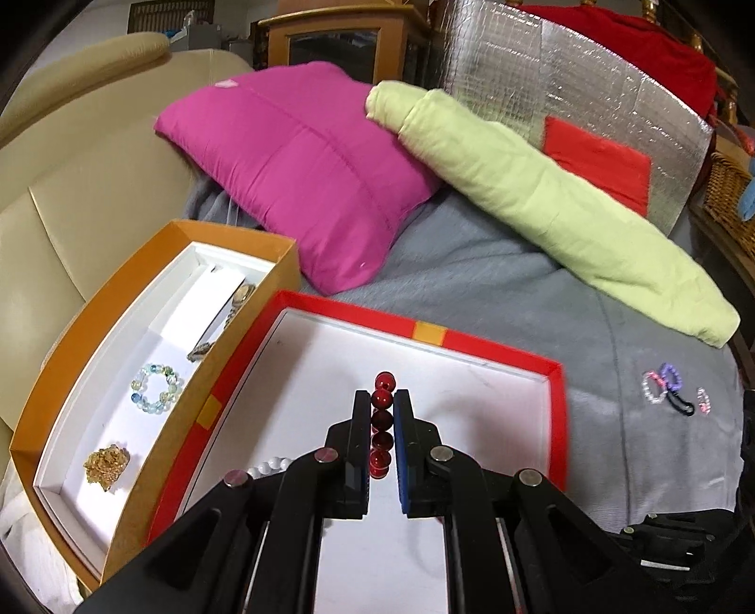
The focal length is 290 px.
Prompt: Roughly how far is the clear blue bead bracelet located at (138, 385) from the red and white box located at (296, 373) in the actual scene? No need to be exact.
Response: Approximately 16cm.

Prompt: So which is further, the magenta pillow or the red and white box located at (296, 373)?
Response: The magenta pillow.

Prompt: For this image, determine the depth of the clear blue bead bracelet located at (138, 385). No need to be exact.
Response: Approximately 20cm.

